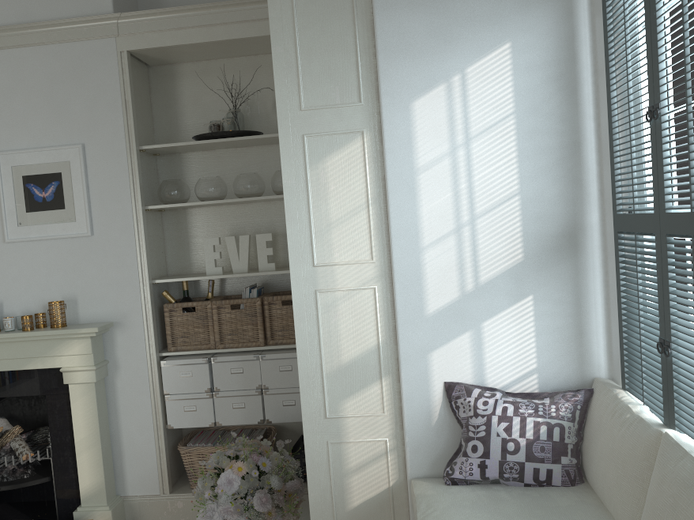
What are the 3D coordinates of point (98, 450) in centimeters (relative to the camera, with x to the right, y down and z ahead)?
(-133, 102, 371)

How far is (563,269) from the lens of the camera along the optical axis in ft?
8.70

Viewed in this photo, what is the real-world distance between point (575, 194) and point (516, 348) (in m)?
0.61

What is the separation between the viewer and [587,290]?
104 inches

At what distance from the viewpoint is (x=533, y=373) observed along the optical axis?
8.80ft

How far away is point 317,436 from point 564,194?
1.34 meters

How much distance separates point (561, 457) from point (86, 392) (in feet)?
8.11

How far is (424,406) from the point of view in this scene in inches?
107

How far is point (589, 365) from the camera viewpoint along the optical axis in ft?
8.75

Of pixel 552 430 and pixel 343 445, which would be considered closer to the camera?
pixel 552 430

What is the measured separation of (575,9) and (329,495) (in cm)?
208

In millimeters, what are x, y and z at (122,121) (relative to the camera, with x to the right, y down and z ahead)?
(-1206, -746, 3753)

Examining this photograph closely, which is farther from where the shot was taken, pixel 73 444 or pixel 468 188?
pixel 73 444

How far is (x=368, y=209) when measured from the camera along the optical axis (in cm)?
272

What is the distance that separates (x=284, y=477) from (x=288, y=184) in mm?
1470

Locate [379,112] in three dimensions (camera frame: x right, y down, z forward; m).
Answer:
(0.12, -0.56, 2.70)

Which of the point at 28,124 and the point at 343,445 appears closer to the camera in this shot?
the point at 343,445

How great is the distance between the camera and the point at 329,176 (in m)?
2.73

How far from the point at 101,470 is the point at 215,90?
222 centimetres

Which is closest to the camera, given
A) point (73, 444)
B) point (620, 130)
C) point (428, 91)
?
point (620, 130)

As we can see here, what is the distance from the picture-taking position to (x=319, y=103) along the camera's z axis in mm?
2714

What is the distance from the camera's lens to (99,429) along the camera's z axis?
12.1ft

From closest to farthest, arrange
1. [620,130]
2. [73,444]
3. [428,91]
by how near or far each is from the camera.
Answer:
[620,130] < [428,91] < [73,444]
